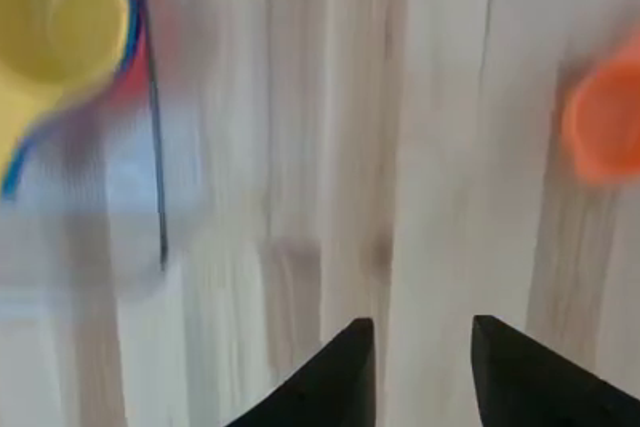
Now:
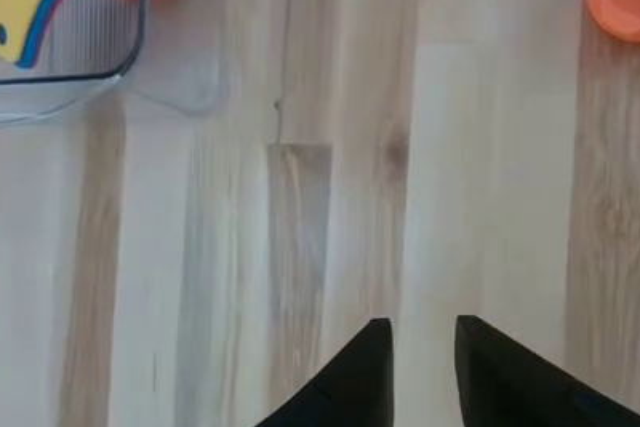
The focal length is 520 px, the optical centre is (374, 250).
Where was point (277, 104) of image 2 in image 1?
[265, 203]
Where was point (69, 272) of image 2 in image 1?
[70, 352]
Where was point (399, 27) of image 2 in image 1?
[383, 134]
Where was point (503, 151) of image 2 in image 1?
[475, 253]
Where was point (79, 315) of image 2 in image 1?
[87, 389]
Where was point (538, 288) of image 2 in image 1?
hidden
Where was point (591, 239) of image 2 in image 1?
[543, 325]
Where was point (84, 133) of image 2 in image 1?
[63, 223]
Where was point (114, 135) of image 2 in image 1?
[97, 226]
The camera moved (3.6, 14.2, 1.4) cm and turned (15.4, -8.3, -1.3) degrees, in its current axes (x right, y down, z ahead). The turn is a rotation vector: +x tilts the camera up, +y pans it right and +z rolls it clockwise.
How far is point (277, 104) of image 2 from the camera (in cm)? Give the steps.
In image 1: (265, 203)
Lens distortion: small
With the camera's turn undone = (265, 203) rotated by (-15.4, 8.3, 1.3) degrees = (341, 342)
Shift in y = 342 - 104 = 238 px
Pixels from centre = 342 - 250 = 92 px
Depth = (focal length * move down - pixels from centre * move ahead) / shift = (520 * 14.2 - 92 * 1.4) / 238 = (7384 - 128.8) / 238 = 7255.2 / 238 = 30.5 cm
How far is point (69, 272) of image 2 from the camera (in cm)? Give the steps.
In image 1: (70, 352)
Lens distortion: small
With the camera's turn undone = (70, 352) rotated by (-15.4, 8.3, 1.3) degrees = (139, 489)
Shift in y = 489 - 272 = 217 px
Pixels from centre = 489 - 250 = 239 px
Depth = (focal length * move down - pixels from centre * move ahead) / shift = (520 * 14.2 - 239 * 1.4) / 217 = (7384 - 334.6) / 217 = 7049.4 / 217 = 32.5 cm
